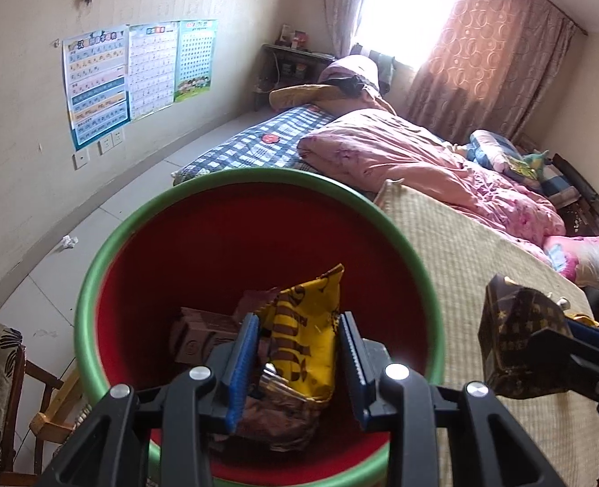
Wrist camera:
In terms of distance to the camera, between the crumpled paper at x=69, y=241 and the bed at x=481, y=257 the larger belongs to the crumpled paper.
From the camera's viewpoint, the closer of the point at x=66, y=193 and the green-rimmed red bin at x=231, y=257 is the green-rimmed red bin at x=231, y=257.
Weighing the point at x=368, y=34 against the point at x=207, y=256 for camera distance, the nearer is the point at x=207, y=256.
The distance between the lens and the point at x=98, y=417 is 0.048 meters.
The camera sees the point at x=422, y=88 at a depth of 2.094 meters.
